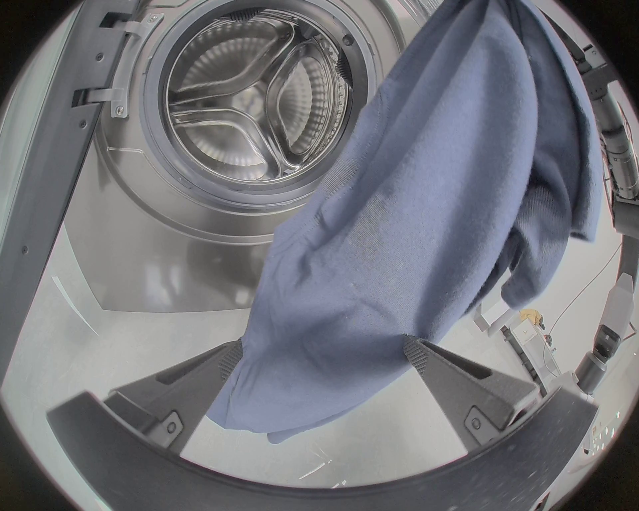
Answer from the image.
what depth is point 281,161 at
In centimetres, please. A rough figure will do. 50 centimetres
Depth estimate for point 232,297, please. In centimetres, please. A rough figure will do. 37 centimetres
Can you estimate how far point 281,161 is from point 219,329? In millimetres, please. 508 millimetres
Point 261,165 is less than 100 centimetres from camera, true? yes
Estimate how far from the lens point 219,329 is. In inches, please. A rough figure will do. 14 inches
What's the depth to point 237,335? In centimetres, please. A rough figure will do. 38 centimetres
